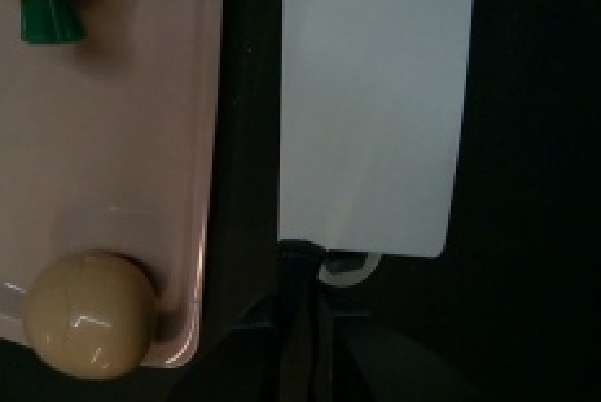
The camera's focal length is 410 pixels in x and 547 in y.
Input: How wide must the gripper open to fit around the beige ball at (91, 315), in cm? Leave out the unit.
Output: 5.2
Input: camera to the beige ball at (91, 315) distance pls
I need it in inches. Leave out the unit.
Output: 6.4
